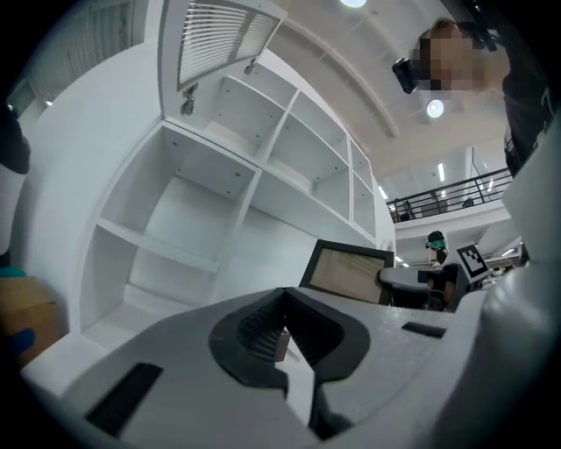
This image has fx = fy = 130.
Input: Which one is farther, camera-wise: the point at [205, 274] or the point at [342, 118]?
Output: The point at [342, 118]
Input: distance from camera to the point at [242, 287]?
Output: Approx. 18.9in
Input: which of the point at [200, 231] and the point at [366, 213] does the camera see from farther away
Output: The point at [366, 213]
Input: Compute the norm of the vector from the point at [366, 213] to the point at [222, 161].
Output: Approx. 31.9in
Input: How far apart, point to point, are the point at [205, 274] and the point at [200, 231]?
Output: Approx. 6.0in
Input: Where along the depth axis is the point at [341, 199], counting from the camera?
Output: Approx. 22.8in
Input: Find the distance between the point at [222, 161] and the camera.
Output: Approx. 11.7in
